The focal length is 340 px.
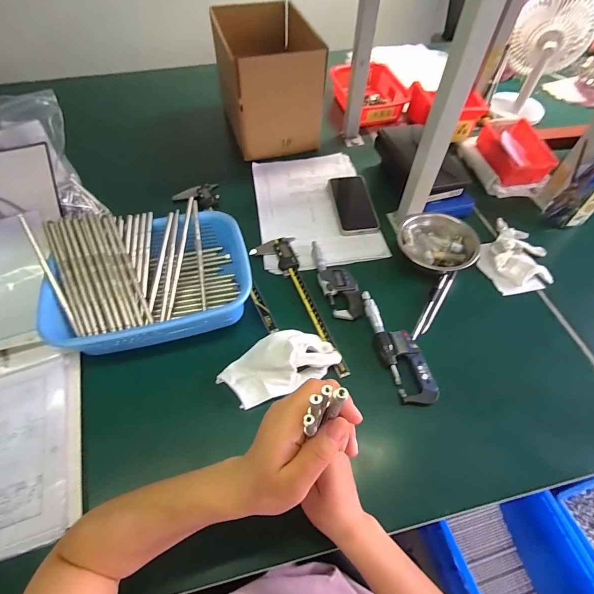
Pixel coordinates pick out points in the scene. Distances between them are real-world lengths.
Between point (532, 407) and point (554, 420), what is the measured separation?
30mm

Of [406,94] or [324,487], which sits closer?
[324,487]

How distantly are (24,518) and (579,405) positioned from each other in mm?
677

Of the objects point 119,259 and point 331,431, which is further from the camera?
point 119,259

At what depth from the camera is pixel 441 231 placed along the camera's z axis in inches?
23.52

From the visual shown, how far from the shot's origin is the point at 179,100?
1.077 m

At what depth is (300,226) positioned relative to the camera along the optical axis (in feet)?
2.118

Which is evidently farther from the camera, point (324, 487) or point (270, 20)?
point (270, 20)

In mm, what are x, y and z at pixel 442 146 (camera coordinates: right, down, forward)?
(207, -212, 503)

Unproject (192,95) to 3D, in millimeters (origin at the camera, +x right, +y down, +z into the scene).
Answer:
(-317, -609, 1076)

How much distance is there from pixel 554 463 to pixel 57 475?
580 millimetres

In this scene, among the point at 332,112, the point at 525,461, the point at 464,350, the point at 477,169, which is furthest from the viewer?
the point at 332,112

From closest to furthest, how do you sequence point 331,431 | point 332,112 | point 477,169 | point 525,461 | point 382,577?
point 331,431 → point 382,577 → point 525,461 → point 477,169 → point 332,112

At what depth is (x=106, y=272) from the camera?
498mm

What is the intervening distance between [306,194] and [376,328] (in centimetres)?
33.7

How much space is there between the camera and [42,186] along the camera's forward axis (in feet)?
1.905

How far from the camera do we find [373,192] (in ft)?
2.549

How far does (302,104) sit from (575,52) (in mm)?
615

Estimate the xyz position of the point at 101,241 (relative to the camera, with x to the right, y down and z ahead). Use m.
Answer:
(-0.295, -0.082, 0.516)

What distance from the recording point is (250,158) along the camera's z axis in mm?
752

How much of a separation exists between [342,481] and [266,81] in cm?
66.7

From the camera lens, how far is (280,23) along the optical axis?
79.0cm

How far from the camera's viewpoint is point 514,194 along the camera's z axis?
69.4 centimetres
